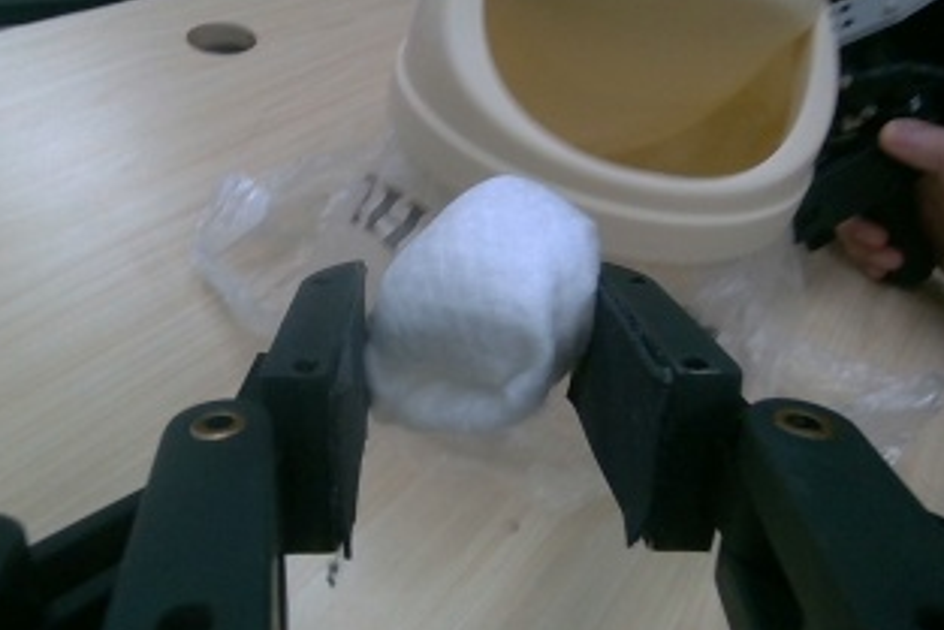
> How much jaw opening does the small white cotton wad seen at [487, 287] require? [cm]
around 3.1 centimeters
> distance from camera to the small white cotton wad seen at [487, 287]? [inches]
around 3.5 inches
